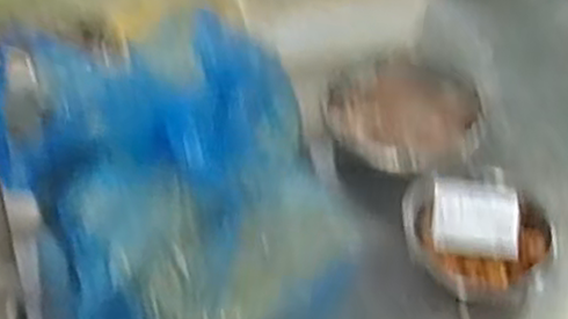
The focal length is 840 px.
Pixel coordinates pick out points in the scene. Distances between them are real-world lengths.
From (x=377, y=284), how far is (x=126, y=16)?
434 mm

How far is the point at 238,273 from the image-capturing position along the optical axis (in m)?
0.678

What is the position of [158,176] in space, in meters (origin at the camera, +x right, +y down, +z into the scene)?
(-0.105, 0.015, 0.695)

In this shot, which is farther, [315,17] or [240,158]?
[315,17]

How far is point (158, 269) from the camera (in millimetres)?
672

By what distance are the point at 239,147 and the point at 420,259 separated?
223mm

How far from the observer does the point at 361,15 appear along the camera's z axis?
100.1 centimetres

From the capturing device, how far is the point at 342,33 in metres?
0.997

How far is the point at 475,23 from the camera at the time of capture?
107.7 centimetres

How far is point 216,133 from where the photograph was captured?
2.213 ft

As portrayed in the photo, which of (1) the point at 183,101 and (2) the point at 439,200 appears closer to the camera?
(1) the point at 183,101

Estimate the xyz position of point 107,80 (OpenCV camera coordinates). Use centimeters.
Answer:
(-14.2, -6.3, 66.7)

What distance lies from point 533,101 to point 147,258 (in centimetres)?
54.6

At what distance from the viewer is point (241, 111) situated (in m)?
0.700

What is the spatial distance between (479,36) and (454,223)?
356 millimetres

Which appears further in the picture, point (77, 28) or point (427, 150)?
point (77, 28)

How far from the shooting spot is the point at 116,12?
3.193ft

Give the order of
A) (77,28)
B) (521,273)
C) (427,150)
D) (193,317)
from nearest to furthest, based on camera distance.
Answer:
(193,317), (521,273), (427,150), (77,28)

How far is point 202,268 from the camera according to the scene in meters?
0.683

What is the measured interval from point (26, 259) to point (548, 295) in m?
0.493

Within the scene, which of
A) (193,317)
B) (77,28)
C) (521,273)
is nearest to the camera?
(193,317)

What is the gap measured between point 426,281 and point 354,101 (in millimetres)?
227

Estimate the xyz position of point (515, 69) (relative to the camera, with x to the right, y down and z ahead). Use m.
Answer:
(0.284, -0.111, 1.036)
